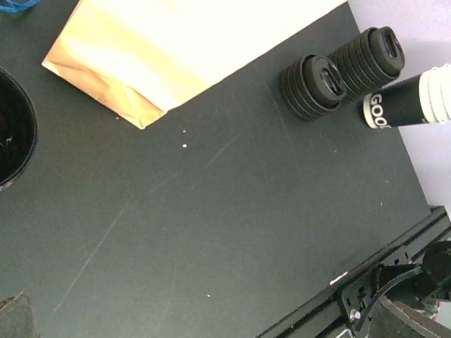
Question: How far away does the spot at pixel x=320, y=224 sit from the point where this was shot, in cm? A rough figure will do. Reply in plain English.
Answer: Seen from the camera, the spot at pixel x=320, y=224 lies at a depth of 51 centimeters.

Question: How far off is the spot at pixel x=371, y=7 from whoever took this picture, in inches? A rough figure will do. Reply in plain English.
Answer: The z-distance from the camera to the spot at pixel x=371, y=7 is 31 inches.

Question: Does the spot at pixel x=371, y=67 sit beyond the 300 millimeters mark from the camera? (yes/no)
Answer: yes

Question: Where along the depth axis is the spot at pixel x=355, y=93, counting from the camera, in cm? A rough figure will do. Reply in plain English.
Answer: The camera is separated from the spot at pixel x=355, y=93 by 61 centimeters.

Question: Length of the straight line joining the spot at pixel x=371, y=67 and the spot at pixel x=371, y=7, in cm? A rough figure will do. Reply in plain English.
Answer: The spot at pixel x=371, y=67 and the spot at pixel x=371, y=7 are 29 centimeters apart.

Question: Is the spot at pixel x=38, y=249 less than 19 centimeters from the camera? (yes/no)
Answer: no

